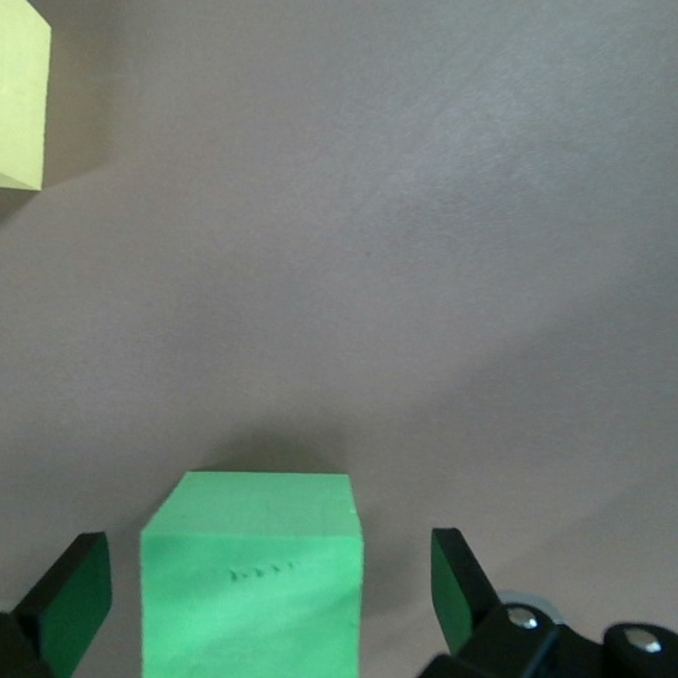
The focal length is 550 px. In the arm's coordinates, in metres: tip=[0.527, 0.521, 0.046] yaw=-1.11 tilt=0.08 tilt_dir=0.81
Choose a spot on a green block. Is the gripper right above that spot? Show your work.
Green block: at (252, 572)
Spot straight below the gripper: (270, 540)
Error right in the image: about -0.004 m
Error up in the image: about -0.004 m
Image right, in the arm's axes = (cos(yaw), sin(yaw)) = (cos(-1.11), sin(-1.11)) = (0.445, -0.896)
Image up, in the arm's axes = (-sin(yaw), cos(yaw)) = (0.896, 0.445)
Move = error right * image right + error up * image up = -0.004 * (0.445, -0.896) + (-0.004) * (0.896, 0.445) = (-0.005, 0.002) m
New position = tip + move = (0.527, 0.521) + (-0.005, 0.002) = (0.522, 0.523) m
Distance to move = sqrt((-0.005)^2 + 0.002^2) = 0.005 m
Lined up (within 0.02 m)? 0.005 < 0.02, so yes
